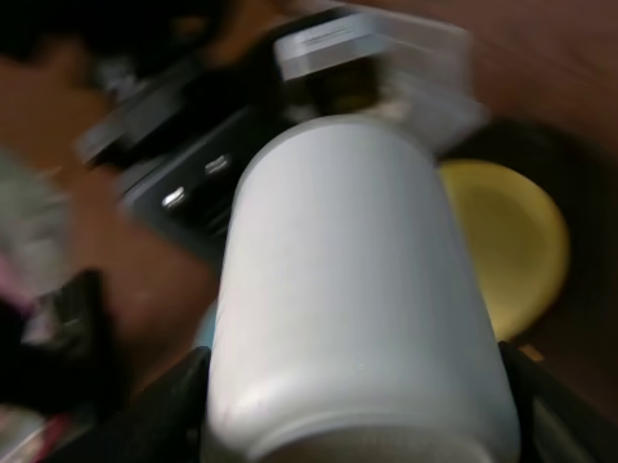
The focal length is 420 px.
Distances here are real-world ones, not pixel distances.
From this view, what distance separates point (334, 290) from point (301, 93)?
0.432ft

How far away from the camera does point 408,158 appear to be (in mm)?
107

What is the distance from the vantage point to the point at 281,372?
0.070 meters

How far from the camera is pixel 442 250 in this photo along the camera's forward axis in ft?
0.293

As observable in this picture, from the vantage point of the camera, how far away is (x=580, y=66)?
0.398 meters

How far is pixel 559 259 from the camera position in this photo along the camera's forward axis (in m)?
0.287

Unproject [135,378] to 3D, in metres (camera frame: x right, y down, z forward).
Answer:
(-0.184, 0.158, 0.464)

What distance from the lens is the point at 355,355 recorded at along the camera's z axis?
0.224ft

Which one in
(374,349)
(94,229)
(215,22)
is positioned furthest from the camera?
(94,229)

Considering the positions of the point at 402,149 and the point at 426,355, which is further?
the point at 402,149

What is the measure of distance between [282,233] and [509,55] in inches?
18.97

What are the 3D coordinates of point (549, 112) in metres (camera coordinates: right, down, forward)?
(0.233, -0.115, 0.383)

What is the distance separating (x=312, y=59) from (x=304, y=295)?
132 millimetres

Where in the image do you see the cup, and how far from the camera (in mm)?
[357,296], 76 mm

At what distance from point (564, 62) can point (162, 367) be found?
529 millimetres

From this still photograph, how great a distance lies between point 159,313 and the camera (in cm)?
50.9

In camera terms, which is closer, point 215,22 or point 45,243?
point 215,22

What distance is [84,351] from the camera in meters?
0.505
